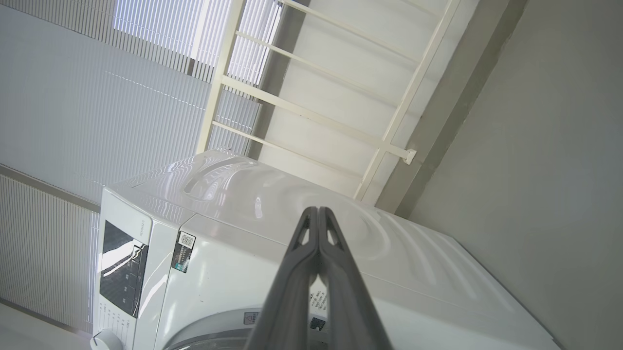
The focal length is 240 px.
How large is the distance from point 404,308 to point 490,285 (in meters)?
0.327

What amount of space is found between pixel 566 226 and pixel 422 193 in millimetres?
648

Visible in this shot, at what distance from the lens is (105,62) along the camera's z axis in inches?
42.89

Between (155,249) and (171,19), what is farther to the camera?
(171,19)

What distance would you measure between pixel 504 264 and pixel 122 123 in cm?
160.0

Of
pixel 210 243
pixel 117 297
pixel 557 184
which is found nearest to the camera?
pixel 210 243

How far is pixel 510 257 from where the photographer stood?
1.980 feet

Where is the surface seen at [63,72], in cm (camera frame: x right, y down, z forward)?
(-117.4, -47.9, 109.6)

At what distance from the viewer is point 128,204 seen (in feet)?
1.062

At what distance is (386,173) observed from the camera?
1.179m

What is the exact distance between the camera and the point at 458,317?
0.365 meters

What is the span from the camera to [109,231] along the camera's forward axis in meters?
0.332

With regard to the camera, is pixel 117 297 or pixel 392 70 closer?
pixel 117 297

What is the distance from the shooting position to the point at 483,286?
498 mm

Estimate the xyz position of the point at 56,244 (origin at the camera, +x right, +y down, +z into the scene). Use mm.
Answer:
(-1474, 419, 1340)

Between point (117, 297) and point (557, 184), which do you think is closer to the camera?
point (117, 297)

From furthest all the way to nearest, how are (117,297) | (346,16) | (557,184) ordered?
(346,16)
(557,184)
(117,297)

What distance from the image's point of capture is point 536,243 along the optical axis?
55.1 cm

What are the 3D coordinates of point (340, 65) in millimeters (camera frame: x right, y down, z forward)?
(138, -472, 1061)

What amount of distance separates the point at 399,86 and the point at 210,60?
2.825 feet

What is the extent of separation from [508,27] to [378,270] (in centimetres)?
114.5

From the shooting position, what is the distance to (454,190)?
3.065 ft

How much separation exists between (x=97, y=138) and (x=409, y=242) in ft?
4.835
